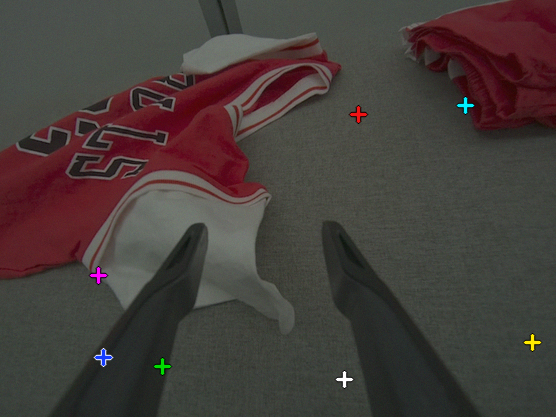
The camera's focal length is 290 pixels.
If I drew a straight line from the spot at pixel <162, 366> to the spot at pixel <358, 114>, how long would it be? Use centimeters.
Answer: Close to 23.1 cm.
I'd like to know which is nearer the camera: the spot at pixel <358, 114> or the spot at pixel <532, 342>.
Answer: The nearer one is the spot at pixel <532, 342>.
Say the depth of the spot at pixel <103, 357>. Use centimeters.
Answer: It's 5.8 cm away.
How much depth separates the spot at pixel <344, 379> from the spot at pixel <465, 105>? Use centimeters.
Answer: It's 8.8 cm farther away.
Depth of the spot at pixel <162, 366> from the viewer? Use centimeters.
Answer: Estimated at 6.9 cm.
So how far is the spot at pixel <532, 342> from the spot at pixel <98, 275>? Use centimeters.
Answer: Roughly 24.2 cm in a straight line.
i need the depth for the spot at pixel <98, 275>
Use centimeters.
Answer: It's about 18.0 cm away.
